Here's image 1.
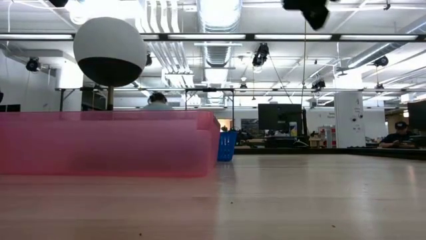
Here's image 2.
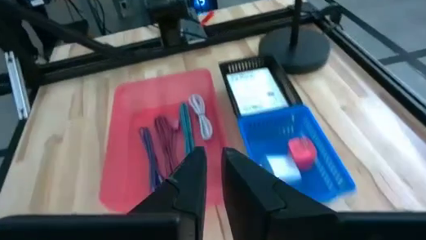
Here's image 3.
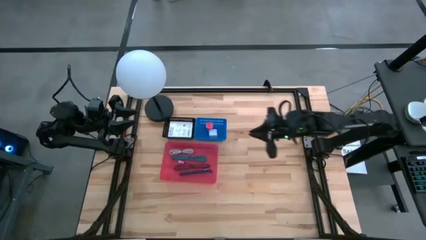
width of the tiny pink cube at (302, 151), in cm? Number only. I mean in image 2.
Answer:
3.6
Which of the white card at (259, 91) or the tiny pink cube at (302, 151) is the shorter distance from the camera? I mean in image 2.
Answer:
tiny pink cube
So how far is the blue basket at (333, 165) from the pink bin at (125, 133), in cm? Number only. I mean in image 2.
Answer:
34.6
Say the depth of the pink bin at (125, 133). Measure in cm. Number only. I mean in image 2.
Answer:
49.5
